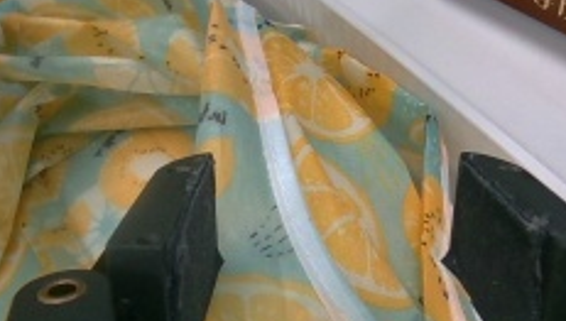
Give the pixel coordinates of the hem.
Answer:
(314, 258)

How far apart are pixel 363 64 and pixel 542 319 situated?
0.149 meters

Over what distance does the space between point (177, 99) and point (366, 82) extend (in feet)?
0.256

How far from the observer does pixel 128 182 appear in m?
0.238

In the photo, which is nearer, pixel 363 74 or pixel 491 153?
pixel 491 153

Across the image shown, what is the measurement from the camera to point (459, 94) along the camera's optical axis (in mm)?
224

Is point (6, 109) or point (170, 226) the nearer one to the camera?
point (170, 226)

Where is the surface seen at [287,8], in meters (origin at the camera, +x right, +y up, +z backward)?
(0.003, 0.074, -0.263)

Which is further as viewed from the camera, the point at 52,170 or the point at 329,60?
the point at 52,170

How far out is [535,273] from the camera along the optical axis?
6.9 cm

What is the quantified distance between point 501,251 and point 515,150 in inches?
3.63

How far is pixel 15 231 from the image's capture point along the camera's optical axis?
0.758 feet

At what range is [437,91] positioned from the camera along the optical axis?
17.8 centimetres

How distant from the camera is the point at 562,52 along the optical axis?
0.733 ft

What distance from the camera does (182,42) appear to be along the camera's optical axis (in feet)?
0.636

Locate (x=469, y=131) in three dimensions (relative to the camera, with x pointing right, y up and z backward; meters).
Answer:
(0.060, 0.009, -0.171)

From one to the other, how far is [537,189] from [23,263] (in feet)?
0.687

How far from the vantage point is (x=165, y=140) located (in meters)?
0.247
